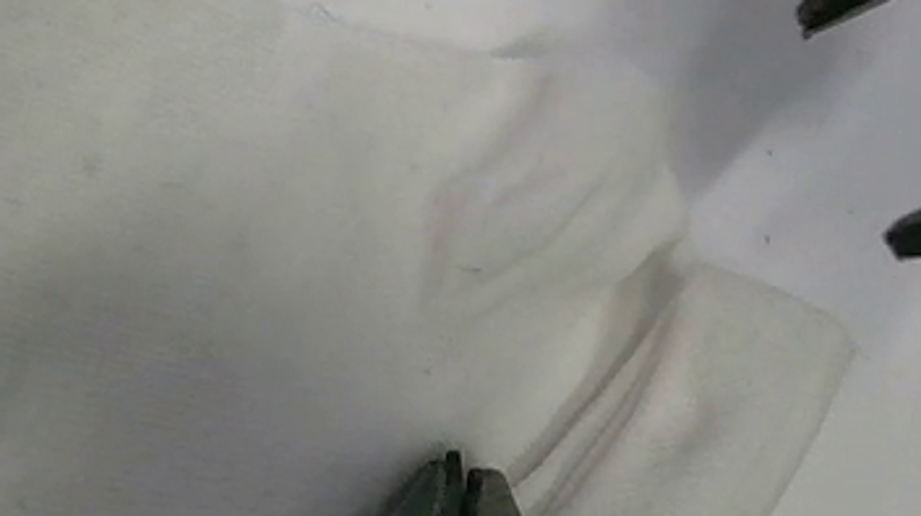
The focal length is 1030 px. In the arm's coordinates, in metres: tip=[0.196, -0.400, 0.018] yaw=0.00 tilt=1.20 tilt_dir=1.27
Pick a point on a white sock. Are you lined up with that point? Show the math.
White sock: at (69, 204)
Spot straight below the gripper: (439, 490)
Error right in the picture ≈ -0.057 m
Error up in the picture ≈ 0.033 m
Picture right, in the arm's axes = (cos(yaw), sin(yaw)) = (cos(0.00), sin(0.00)) = (1.000, 0.000)
Picture up, in the arm's axes = (-sin(yaw), cos(yaw)) = (0.000, 1.000)
Move = error right × picture right + error up × picture up = -0.057 × (1.000, 0.000) + 0.033 × (0.000, 1.000) = (-0.057, 0.033) m
Target = tip + move = (0.196, -0.400) + (-0.057, 0.033) = (0.139, -0.367) m
Length of the move = √((-0.057)² + 0.033²) = 0.066 m
Lined up (within 0.02 m)? 0.066 ≥ 0.02, so no
